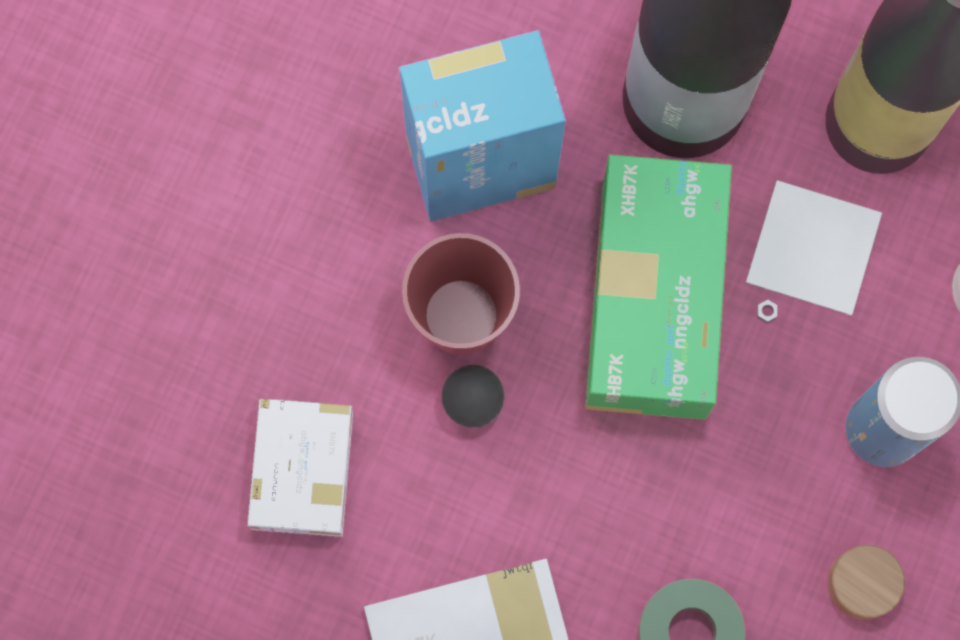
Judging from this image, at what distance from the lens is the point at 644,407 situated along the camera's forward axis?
153.6cm

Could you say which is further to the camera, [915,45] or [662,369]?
[662,369]

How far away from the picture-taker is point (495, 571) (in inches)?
60.77

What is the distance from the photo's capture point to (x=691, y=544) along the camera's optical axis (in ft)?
5.078

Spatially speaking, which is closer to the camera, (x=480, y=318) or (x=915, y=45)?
(x=915, y=45)

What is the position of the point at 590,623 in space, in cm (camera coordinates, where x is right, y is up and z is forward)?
(7.4, -20.4, 153.7)

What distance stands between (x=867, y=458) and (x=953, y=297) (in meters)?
0.133

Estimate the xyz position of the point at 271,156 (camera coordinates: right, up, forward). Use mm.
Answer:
(-146, 114, 1599)

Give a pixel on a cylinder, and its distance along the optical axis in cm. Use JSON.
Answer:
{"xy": [866, 582], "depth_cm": 152.0}

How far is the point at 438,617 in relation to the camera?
1.526 metres

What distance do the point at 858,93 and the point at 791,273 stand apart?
0.497ft

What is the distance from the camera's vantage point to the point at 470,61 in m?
1.437

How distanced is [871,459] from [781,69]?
0.934 ft

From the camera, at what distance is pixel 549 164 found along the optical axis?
1.526 m

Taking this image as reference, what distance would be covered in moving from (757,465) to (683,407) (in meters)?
0.076

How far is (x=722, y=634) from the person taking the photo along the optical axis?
4.977 ft

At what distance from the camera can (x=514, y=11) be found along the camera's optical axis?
1.621m

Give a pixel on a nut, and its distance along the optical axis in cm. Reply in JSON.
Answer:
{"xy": [771, 306], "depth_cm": 157.5}
